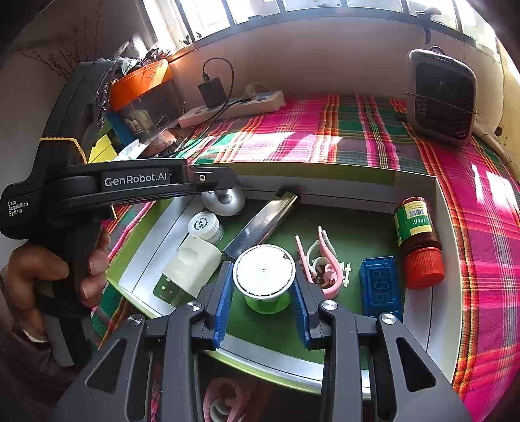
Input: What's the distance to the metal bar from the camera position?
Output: approx. 15.6 cm
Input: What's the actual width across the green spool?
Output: approx. 3.3 cm
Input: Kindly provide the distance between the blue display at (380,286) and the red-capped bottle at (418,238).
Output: approx. 3.7 cm
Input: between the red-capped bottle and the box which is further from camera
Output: the box
